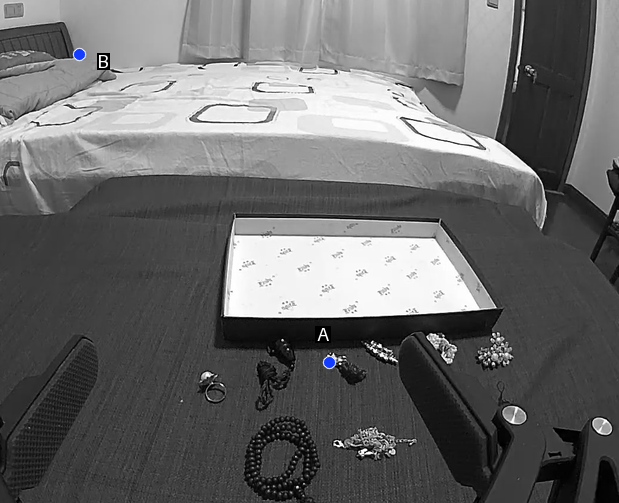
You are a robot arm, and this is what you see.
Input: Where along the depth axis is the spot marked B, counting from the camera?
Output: Roughly 176.2cm from the viewpoint.
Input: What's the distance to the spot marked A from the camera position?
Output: 35.9cm or so.
